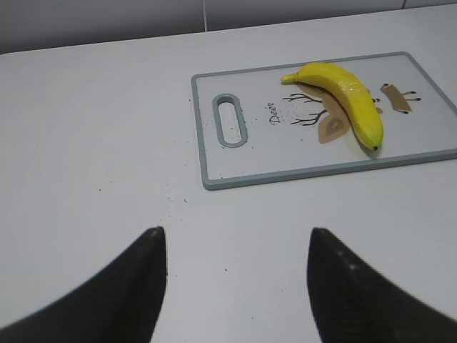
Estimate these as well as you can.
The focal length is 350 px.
### To grab the board at [207, 142], do I steer left or right?
Left, judging by the image.

### distance camera the board at [207, 142]
Close to 47cm.

